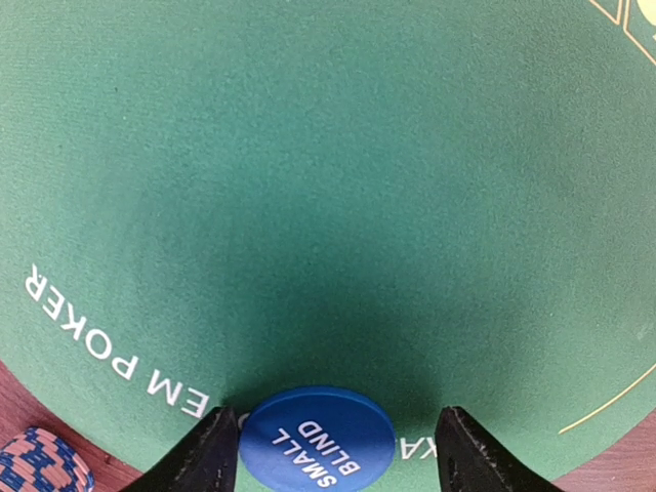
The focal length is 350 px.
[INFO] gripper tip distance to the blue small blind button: 0.8 centimetres.
